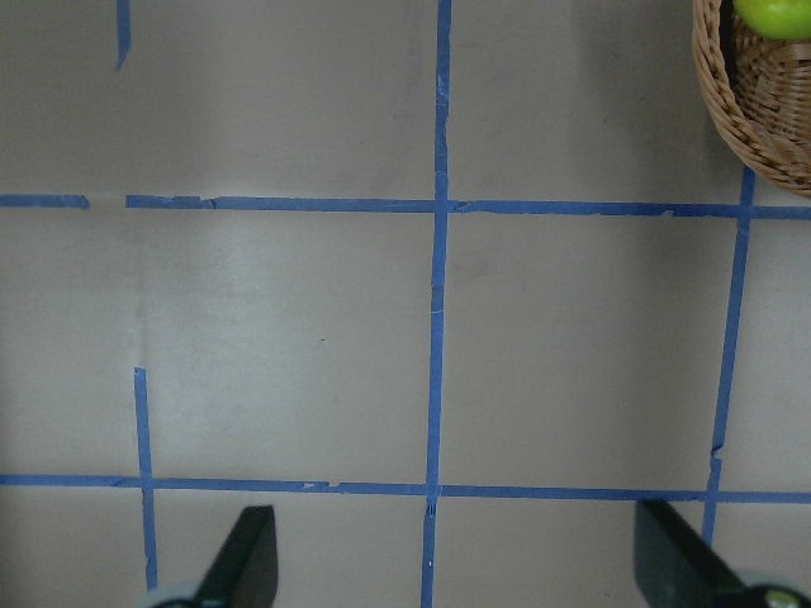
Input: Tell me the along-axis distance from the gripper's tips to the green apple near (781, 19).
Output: 24 cm
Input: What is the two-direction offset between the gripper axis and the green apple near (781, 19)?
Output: Right by 23 cm, up by 21 cm
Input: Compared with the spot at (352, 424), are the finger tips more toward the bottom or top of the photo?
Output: Bottom
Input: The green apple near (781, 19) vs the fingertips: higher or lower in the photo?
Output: Higher
